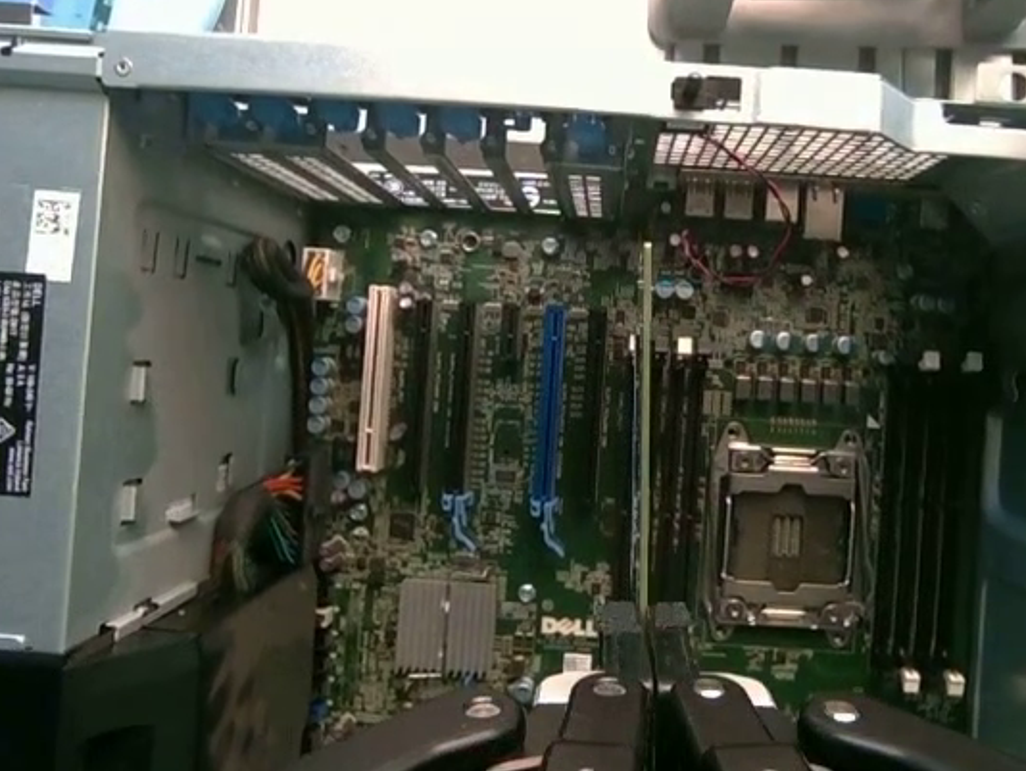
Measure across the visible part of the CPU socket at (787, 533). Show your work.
Physical span ~ 8.3 cm
Endpoints: (781, 625), (793, 449)
Span in pixels = sqrt((793 - 781)**2 + (625 - 449)**2) = 176 px
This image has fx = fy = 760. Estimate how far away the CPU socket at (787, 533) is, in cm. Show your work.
Depth = focal length * physical span / span in pixels = 760 * 8.3 / 176 = 35.8 cm
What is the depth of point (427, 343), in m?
0.36
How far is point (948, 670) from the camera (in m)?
0.35
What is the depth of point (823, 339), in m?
0.36
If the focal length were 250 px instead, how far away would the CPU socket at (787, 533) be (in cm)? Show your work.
Depth = focal length * physical span / span in pixels = 250 * 8.3 / 176 = 11.8 cm
